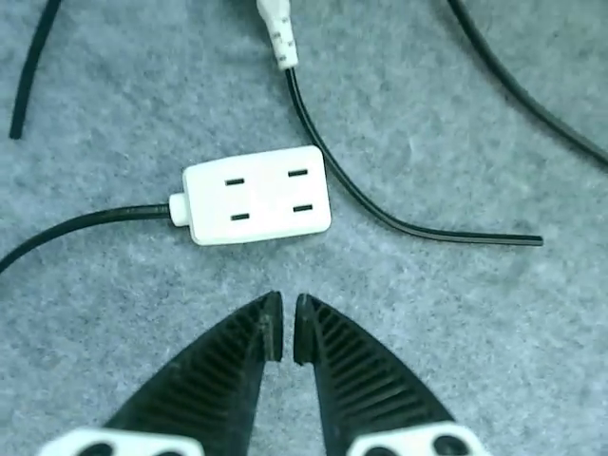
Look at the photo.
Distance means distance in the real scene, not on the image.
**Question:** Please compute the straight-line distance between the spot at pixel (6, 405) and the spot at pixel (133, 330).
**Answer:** approximately 7 centimeters

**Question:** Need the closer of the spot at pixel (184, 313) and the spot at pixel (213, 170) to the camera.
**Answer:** the spot at pixel (213, 170)

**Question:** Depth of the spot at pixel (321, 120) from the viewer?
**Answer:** approximately 17 centimeters

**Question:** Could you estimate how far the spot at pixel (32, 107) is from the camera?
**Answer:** approximately 16 centimeters

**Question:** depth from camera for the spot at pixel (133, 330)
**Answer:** approximately 18 centimeters

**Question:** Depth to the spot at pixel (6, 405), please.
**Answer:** approximately 18 centimeters

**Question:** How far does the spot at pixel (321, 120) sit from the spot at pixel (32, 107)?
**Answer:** approximately 11 centimeters

